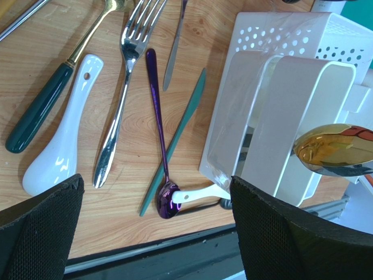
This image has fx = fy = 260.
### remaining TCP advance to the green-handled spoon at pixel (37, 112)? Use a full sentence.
The remaining forward travel before the fingers are even with the green-handled spoon at pixel (37, 112) is 2.8 in.

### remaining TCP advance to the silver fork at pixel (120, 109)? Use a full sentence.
The remaining forward travel before the fingers are even with the silver fork at pixel (120, 109) is 4.4 in.

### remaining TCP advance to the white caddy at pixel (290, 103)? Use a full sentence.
The remaining forward travel before the fingers are even with the white caddy at pixel (290, 103) is 2.9 in.

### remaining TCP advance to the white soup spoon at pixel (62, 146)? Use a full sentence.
The remaining forward travel before the fingers are even with the white soup spoon at pixel (62, 146) is 2.5 in.

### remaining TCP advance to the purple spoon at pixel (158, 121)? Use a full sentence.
The remaining forward travel before the fingers are even with the purple spoon at pixel (158, 121) is 4.9 in.

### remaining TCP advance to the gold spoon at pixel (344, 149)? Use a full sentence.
The remaining forward travel before the fingers are even with the gold spoon at pixel (344, 149) is 1.0 in.

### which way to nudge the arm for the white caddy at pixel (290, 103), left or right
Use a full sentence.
The side of the gripper that the white caddy at pixel (290, 103) is on is the right.

